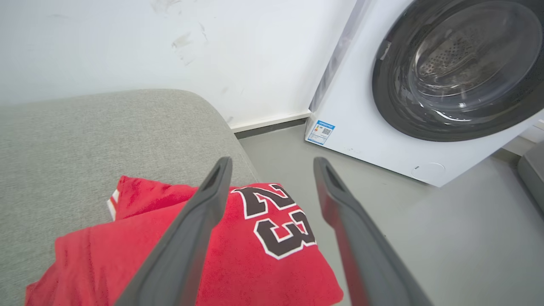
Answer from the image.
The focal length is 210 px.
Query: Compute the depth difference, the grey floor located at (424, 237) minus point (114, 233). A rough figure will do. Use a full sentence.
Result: Depth-wise, the grey floor located at (424, 237) exceeds point (114, 233) by 58 cm.
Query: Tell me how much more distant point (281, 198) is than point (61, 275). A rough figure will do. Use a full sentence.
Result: The depth of point (281, 198) exceeds that of point (61, 275) by 11 cm.
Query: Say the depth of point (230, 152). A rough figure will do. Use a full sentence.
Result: Point (230, 152) has a depth from the camera of 31 cm.
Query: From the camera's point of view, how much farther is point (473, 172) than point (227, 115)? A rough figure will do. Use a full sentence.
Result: The additional distance from the camera to point (473, 172), beyond point (227, 115), is 38 cm.
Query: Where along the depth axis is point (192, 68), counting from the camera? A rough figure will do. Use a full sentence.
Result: The distance from the camera to point (192, 68) comes out to 51 cm.
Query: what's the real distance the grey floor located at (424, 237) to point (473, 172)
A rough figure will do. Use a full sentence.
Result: The distance from the grey floor located at (424, 237) to point (473, 172) is 63 cm.
